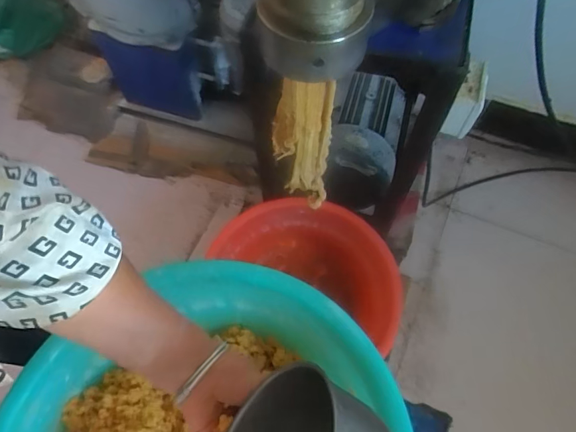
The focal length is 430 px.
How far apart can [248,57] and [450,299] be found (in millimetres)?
858

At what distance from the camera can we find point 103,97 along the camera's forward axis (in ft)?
4.85

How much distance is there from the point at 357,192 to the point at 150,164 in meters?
0.68

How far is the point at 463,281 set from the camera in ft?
4.01

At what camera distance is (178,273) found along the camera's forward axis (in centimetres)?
51.9

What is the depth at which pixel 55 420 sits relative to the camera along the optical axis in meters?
0.50

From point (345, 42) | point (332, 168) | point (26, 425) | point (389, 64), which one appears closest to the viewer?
point (345, 42)

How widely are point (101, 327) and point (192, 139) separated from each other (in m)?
1.12

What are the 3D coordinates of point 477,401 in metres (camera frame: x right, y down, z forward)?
(0.495, 0.485, 1.118)

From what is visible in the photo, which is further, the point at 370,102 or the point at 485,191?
the point at 485,191

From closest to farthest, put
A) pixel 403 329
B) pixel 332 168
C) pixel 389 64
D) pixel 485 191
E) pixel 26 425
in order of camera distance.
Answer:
1. pixel 26 425
2. pixel 389 64
3. pixel 332 168
4. pixel 403 329
5. pixel 485 191

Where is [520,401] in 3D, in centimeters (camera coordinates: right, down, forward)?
(62.0, 49.4, 114.1)

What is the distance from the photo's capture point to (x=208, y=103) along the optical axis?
1.39 meters

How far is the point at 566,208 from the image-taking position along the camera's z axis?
123.8 cm

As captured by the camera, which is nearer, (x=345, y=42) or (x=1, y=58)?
(x=345, y=42)

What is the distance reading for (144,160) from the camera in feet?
4.49

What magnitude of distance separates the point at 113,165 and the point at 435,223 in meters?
1.00

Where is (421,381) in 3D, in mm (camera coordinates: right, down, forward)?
(335, 415, 1072)

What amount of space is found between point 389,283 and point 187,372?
2.404 feet

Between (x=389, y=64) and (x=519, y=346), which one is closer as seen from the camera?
(x=389, y=64)

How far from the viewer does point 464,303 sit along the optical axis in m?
1.21

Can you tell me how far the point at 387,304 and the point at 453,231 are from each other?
36.3 cm

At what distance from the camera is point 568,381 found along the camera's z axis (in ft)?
3.76
